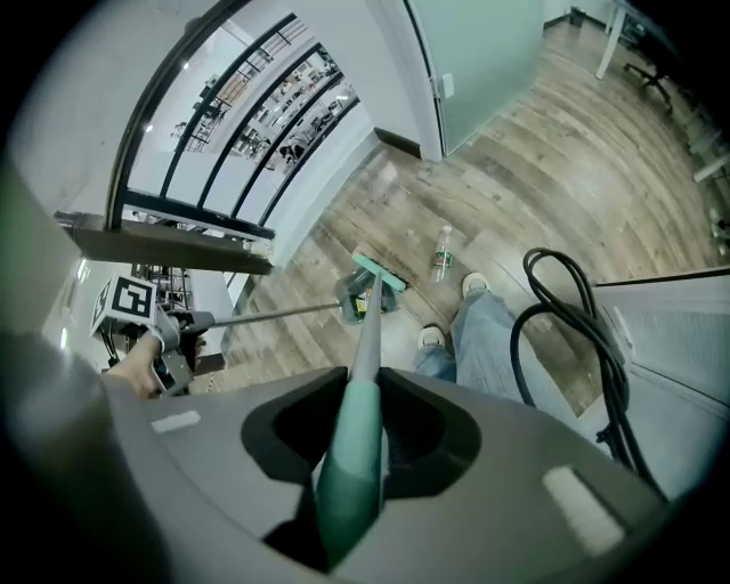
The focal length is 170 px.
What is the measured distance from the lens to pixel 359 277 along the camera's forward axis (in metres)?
0.877

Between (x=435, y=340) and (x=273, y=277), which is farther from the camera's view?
(x=273, y=277)

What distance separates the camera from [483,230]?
0.641 meters

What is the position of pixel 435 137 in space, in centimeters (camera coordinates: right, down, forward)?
(30.0, -65.1, 57.9)

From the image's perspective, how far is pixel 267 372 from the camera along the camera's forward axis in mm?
1206

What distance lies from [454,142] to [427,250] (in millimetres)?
566

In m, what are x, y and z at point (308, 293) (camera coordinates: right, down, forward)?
(-0.352, 0.038, 1.030)

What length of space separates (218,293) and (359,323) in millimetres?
2621

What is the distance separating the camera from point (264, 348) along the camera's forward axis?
122.4 cm

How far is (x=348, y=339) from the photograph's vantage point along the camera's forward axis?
2.948 ft

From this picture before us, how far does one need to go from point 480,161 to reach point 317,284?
1093mm

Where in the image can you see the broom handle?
(351,469)

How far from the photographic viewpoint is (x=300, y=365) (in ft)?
3.422

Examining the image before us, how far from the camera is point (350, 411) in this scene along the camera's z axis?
2.94 inches

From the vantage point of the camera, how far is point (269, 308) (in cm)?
119.4

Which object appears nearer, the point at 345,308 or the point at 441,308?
the point at 441,308

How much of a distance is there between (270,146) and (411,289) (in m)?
0.970

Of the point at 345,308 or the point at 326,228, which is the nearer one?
the point at 345,308
